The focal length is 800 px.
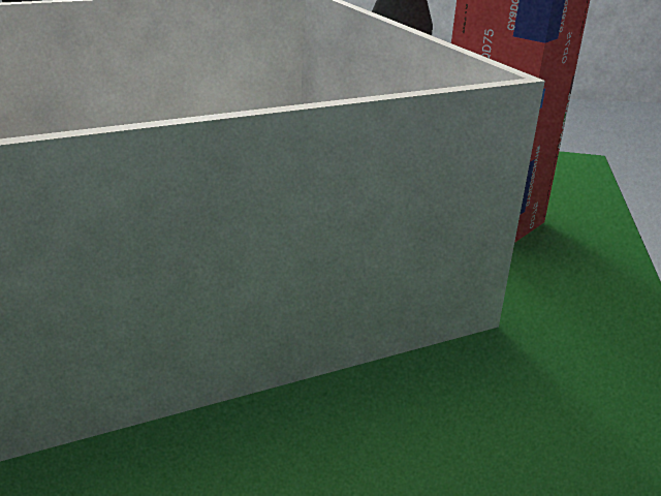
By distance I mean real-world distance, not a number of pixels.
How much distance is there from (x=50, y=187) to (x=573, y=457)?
0.304 m

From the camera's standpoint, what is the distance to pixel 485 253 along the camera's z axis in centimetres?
51.2

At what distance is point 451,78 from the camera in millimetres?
535

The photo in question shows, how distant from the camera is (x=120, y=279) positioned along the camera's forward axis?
39.4 centimetres

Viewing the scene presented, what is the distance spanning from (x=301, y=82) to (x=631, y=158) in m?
2.306

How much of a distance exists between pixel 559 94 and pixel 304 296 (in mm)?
297

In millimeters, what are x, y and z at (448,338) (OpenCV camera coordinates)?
(77, 59, 531)

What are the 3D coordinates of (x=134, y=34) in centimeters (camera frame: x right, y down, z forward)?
(-15.7, -17.1, 63.8)

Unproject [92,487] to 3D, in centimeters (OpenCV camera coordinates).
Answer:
(-11.9, 11.9, 39.6)

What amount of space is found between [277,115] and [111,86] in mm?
300

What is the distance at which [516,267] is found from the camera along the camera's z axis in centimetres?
62.8

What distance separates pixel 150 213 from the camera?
1.267 feet

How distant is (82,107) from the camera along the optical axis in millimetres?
643

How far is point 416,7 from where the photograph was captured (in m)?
0.713

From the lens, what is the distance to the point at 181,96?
0.680 meters

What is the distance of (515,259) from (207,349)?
0.969 feet

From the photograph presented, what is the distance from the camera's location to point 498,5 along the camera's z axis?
23.25 inches

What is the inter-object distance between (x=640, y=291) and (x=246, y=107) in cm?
35.9
